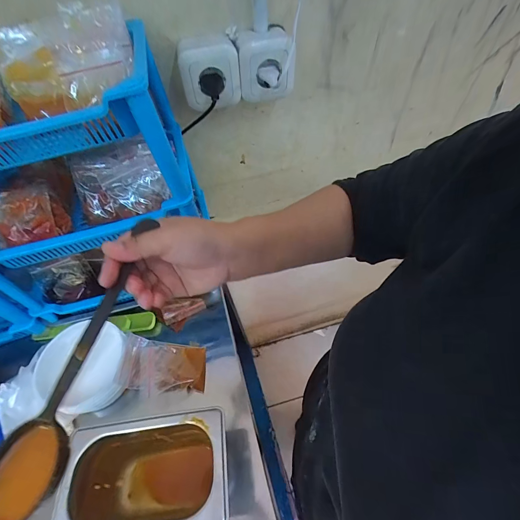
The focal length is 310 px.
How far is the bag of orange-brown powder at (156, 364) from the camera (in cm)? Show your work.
Endpoints: (122, 361), (205, 377)
Physical size ≈ 12.9 cm
Apparent size = sqrt((205 - 122)^2 + (377 - 361)^2) = 85 px
Distance from the camera = focal length * physical size / apparent size = 310 * 12.9 / 85 = 47.0 cm
